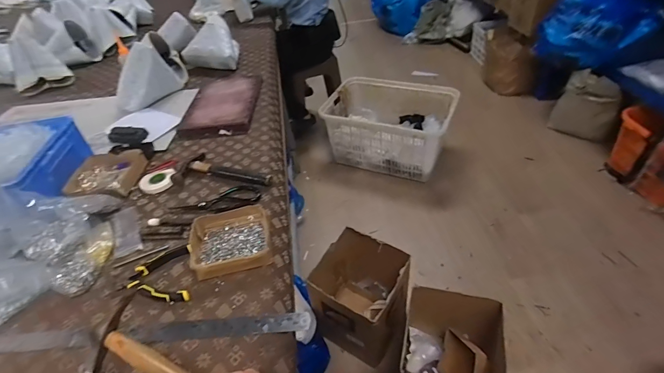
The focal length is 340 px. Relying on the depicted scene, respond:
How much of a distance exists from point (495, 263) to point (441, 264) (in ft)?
0.744

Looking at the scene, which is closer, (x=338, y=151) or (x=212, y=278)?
(x=212, y=278)

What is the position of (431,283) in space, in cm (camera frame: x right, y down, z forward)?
(39.8, 38.7, 137.3)

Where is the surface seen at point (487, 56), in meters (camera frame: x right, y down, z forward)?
(1.028, -0.864, 2.284)

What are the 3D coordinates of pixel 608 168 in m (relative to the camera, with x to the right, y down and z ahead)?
(1.323, -0.086, 1.651)

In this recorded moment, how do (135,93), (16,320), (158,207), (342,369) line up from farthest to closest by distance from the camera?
(342,369) > (135,93) > (158,207) > (16,320)

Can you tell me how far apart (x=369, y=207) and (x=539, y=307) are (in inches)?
29.23

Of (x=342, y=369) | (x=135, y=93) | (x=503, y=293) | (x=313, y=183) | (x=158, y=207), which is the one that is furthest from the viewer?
(x=313, y=183)

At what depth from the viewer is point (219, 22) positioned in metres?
1.212

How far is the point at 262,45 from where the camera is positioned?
1.349 m

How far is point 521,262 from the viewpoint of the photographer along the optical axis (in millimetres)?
1402

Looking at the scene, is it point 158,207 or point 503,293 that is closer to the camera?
point 158,207

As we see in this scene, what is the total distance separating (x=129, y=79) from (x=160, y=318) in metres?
0.782

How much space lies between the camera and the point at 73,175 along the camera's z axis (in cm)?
80.1

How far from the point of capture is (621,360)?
1119 millimetres

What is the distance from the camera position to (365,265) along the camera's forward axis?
115.4 centimetres

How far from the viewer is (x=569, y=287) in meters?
1.286

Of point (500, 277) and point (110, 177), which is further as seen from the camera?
point (500, 277)

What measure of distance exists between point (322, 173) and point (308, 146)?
0.639 feet

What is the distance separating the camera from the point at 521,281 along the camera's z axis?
1.344m

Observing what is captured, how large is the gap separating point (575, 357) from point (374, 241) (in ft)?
2.500

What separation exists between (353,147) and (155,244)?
1233 mm

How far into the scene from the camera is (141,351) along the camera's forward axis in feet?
1.368
